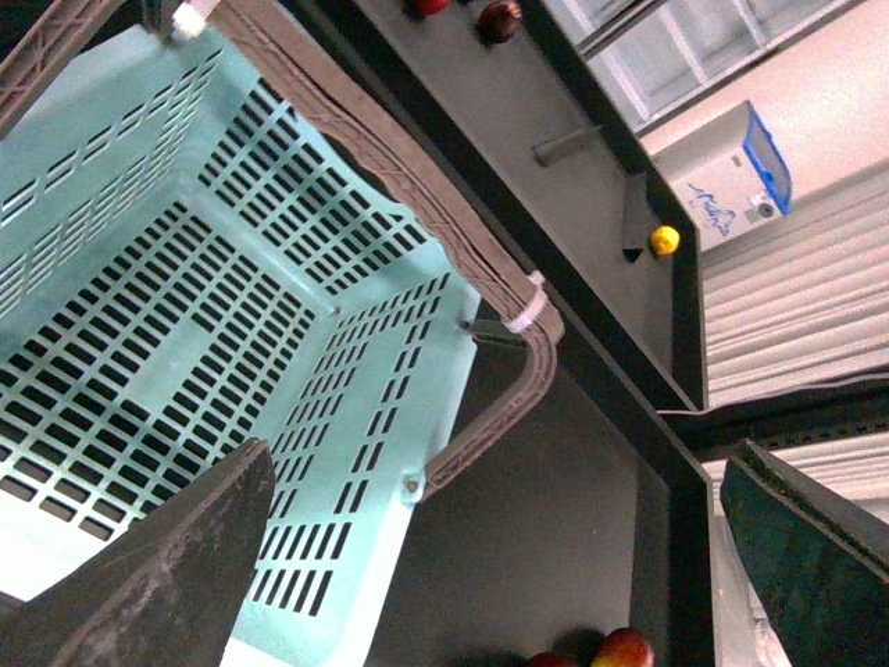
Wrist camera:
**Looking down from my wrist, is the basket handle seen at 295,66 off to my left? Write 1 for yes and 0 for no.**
1

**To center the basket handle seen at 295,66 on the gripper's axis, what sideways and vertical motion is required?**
7.0 cm left, 5.3 cm up

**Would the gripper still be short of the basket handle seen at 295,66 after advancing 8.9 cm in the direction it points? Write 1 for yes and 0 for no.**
1

